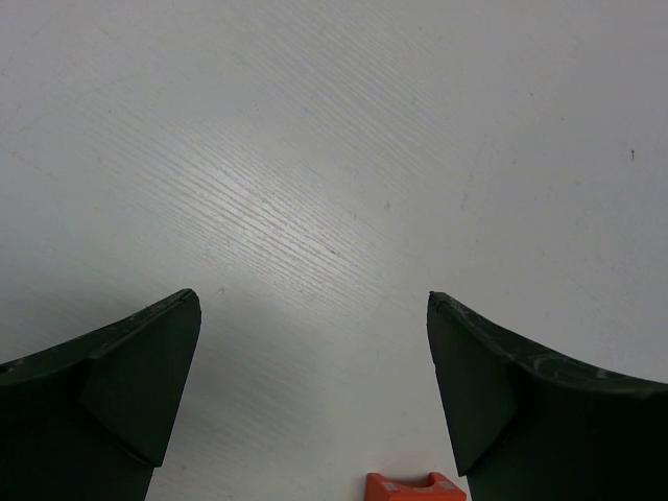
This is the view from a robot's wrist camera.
Prompt: What is the depth value of the point at x=595, y=203 (centimeters)?
Response: about 35.2 cm

Prompt: I'm checking: the point at x=190, y=67 further than 51 cm from the camera?
Response: no

Prompt: Give me the depth of the point at x=276, y=277. [centimeters]
Response: about 25.5 cm

Prompt: Straight-line distance, the point at x=223, y=240 to the point at x=276, y=277 (centimeters)?
Response: about 3.9 cm

Prompt: How far back from the lens is the point at x=108, y=26 (centimeters)?
Response: about 22.7 cm

Prompt: Check whether the distance from the camera to the point at x=297, y=236 exceeds 40 cm.
Response: no

Prompt: Estimate the distance between the camera and the point at x=327, y=334. [centimeters]
Response: about 26.6 cm

